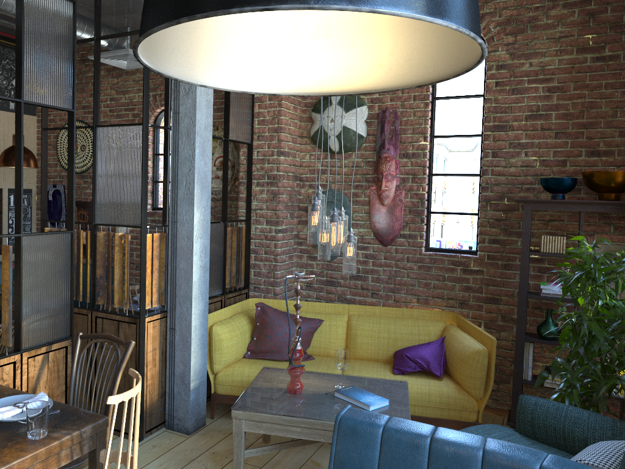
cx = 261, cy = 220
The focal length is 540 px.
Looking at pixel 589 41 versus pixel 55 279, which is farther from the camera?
pixel 589 41

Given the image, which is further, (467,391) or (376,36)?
(467,391)

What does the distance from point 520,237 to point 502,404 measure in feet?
4.21

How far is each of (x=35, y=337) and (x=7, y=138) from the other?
13.5 feet

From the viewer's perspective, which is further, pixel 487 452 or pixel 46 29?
pixel 46 29

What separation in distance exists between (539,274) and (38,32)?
3.68m

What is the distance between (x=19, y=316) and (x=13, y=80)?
14.5ft

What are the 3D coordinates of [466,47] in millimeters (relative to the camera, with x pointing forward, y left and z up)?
(846, -321, 272)

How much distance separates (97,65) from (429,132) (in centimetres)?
261

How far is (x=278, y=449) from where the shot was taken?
9.87 feet

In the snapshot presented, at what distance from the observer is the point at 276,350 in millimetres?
4085

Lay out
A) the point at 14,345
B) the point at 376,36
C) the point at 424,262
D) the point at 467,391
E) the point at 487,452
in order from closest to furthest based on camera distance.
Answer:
the point at 376,36
the point at 487,452
the point at 14,345
the point at 467,391
the point at 424,262

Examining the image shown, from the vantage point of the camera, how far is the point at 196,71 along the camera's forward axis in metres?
1.01

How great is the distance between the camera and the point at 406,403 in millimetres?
3013

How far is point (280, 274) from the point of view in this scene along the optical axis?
182 inches

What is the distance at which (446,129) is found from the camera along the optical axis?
437 cm

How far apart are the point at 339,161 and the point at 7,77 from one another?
4054 millimetres

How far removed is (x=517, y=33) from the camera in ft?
13.1

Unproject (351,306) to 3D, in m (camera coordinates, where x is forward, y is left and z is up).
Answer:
(4.43, -0.74, -0.71)

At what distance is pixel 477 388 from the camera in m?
3.51

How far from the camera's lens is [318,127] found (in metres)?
4.64

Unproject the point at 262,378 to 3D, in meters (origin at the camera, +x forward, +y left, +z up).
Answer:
(3.35, -0.01, -0.99)

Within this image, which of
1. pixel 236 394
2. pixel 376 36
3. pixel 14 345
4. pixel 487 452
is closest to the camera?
pixel 376 36
